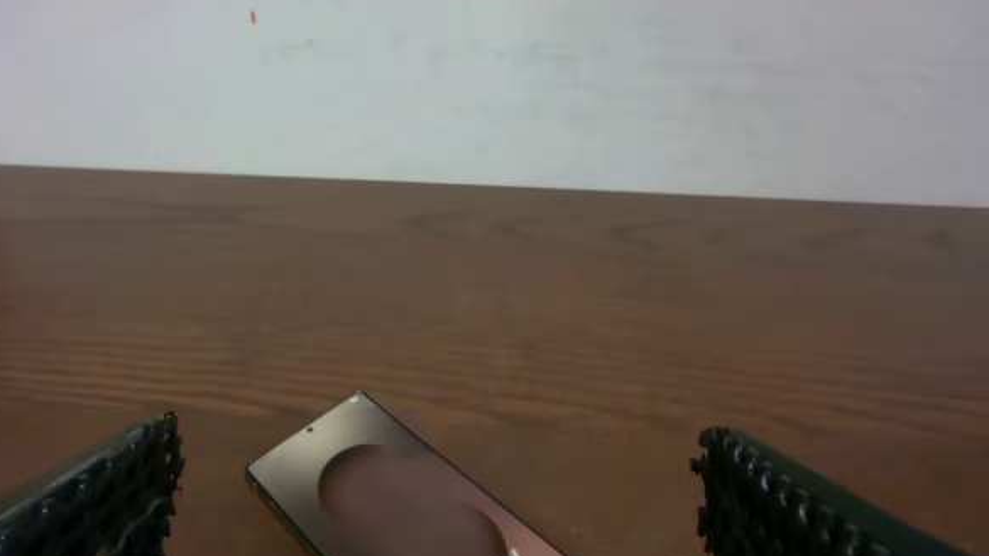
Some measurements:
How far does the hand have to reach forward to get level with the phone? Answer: 11.4 cm
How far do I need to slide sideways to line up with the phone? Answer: left by 3.5 cm
